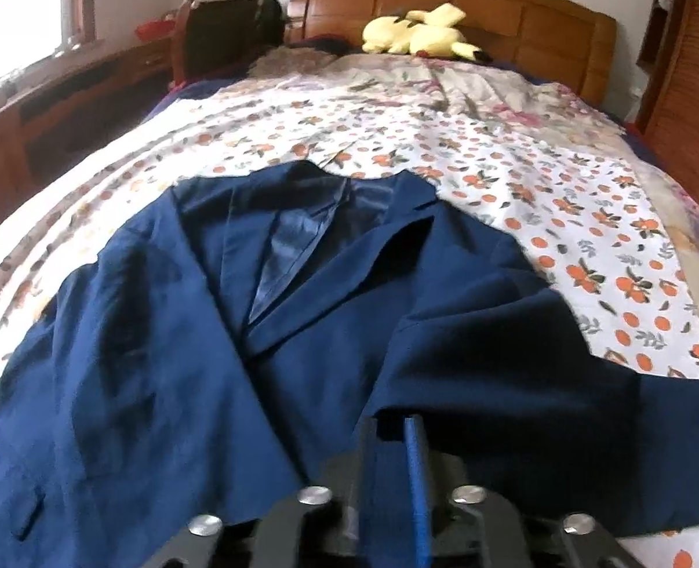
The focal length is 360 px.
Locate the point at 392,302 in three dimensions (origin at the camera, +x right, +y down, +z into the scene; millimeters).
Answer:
(35, 15, 286)

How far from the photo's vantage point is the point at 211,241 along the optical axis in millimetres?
352

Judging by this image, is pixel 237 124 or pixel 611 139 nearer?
pixel 237 124

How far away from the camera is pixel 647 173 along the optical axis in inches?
19.90

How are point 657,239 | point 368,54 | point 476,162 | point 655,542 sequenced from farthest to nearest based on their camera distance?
1. point 368,54
2. point 476,162
3. point 657,239
4. point 655,542

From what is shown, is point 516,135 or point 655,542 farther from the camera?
point 516,135

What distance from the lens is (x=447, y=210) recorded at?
351mm

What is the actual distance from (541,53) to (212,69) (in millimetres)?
1318

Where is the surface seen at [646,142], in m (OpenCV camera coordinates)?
(1.025, -0.572, 0.876)

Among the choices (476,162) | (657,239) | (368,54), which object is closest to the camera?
(657,239)

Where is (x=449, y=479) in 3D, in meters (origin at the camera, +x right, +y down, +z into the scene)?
(0.025, 0.050, 0.080)

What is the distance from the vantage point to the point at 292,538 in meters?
0.059

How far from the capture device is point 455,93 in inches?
37.33

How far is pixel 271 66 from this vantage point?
1167 mm

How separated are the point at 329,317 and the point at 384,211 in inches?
6.12

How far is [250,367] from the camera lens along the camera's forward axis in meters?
0.246

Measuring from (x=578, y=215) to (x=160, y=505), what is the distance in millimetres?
560

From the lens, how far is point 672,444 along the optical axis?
160 millimetres

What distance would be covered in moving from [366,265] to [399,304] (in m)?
0.051

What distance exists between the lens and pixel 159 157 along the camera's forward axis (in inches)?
21.24

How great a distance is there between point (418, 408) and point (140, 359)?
212mm

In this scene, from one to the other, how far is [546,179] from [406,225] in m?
0.346

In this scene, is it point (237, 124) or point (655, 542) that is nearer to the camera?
point (655, 542)
